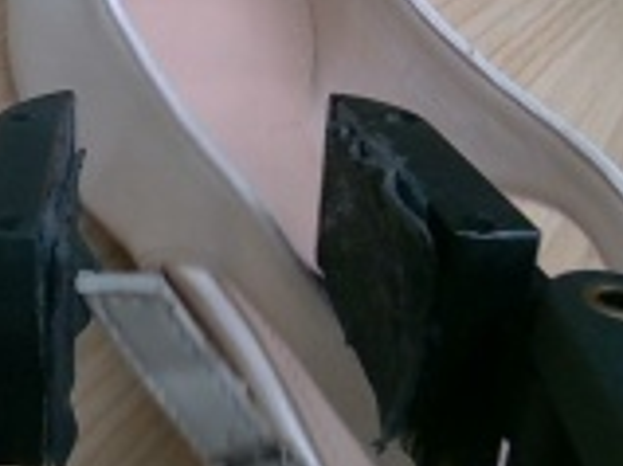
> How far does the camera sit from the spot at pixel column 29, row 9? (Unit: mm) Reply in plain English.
The spot at pixel column 29, row 9 sits about 155 mm away.
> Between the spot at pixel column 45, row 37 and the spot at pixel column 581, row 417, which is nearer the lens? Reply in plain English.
The nearer one is the spot at pixel column 581, row 417.
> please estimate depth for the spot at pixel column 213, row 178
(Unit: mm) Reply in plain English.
I'd estimate 130 mm.
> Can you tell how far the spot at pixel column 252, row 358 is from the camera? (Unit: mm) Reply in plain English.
Approximately 152 mm.
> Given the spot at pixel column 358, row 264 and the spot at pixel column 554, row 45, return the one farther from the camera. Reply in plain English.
The spot at pixel column 554, row 45 is the farther one.
